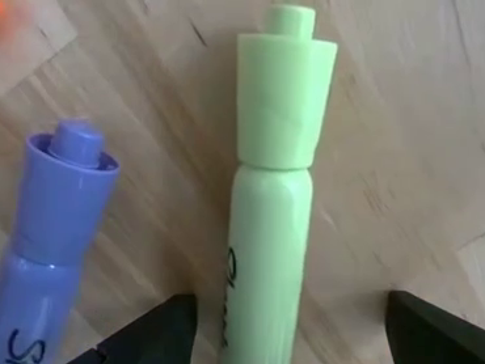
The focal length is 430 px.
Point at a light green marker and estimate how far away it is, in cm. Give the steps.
Pixel: (265, 236)
Opposite edges: (228, 236), (307, 240)
Span in the image = √((307 - 228)² + (240 - 236)²) = 79 px
Actual span ≈ 1.4 cm
Distance from the camera = focal length · actual span / span in the image = 430 · 1.4 / 79 = 7.6 cm
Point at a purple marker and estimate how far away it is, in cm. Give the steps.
Pixel: (43, 262)
Opposite edges: (4, 254), (80, 272)
Span in the image = √((80 - 4)² + (272 - 254)²) = 78 px
Actual span ≈ 1.4 cm
Distance from the camera = focal length · actual span / span in the image = 430 · 1.4 / 78 = 7.7 cm
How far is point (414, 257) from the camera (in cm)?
9.5
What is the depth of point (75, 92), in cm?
8.1
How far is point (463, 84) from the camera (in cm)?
8.2
